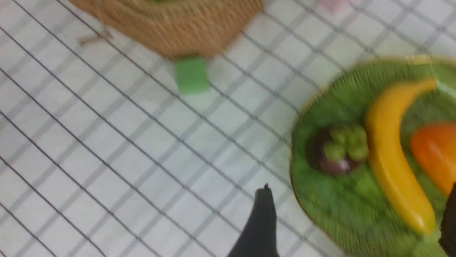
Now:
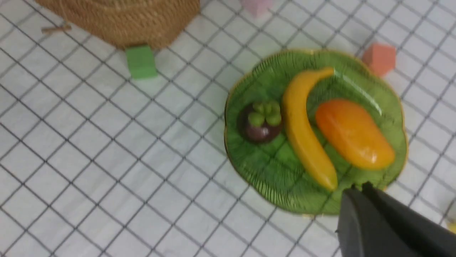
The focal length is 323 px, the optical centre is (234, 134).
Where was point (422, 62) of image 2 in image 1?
out of view
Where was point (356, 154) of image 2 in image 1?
out of view
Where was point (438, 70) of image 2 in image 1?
out of view
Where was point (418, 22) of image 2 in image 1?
out of view
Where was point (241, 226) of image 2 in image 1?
out of view
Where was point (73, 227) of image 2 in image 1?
out of view
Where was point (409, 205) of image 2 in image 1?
out of view
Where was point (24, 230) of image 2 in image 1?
out of view
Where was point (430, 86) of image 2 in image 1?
out of view
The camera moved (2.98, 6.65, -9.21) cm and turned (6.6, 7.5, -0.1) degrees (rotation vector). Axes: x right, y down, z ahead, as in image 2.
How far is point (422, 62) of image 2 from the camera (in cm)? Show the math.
In image 1: out of view, so can't triangulate
Depth by eye ≈ 52.9 cm
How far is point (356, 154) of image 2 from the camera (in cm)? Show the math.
In image 1: out of view, so can't triangulate
Depth by eye ≈ 41.8 cm
